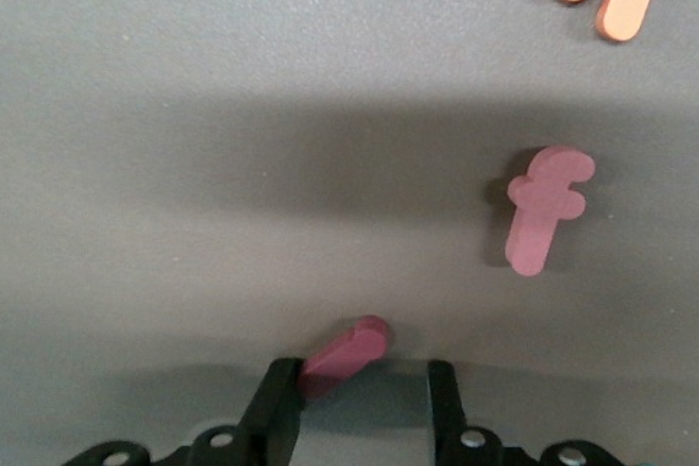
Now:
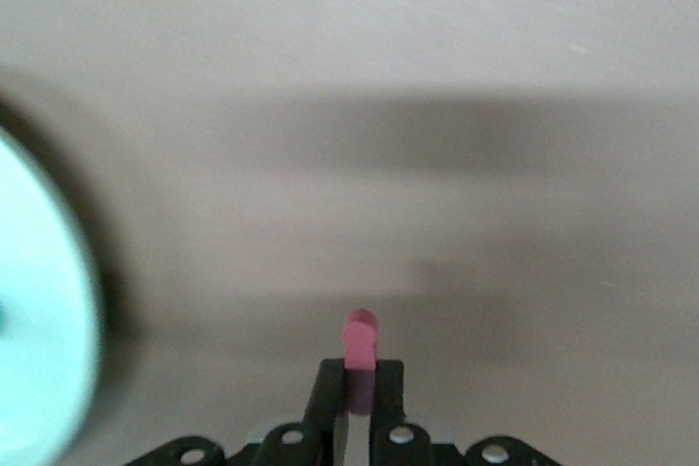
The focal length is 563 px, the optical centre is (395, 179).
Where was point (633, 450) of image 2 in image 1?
[79, 311]
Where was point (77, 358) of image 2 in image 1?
out of view
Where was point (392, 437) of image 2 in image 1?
on the gripper
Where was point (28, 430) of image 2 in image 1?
out of view
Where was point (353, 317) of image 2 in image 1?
moved
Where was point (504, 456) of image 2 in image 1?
on the gripper
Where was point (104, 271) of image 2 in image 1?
out of view
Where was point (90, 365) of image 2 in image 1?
out of view
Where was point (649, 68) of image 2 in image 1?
out of view
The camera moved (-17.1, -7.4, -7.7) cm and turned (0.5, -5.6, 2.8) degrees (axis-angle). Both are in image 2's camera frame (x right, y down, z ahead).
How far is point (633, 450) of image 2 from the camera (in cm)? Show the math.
Match in image 1: (79, 311)
Lens distortion: small
Corrected for the turn = (79, 311) rotated by (-0.5, 5.6, -2.8) degrees = (154, 323)
Shift in x = 154 - 633 = -479 px
Pixels from centre = 154 - 395 = -241 px
Depth = (focal length * move right - pixels from centre * move ahead) / shift = (563 * (-17.1) - (-241) * (-7.7)) / (-479) = (-9627.3 - 1855.7) / (-479) = -11483 / (-479) = 24.0 cm
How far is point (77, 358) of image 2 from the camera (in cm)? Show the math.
Match in image 1: out of view, so can't triangulate
Estimated depth ≈ 22.5 cm
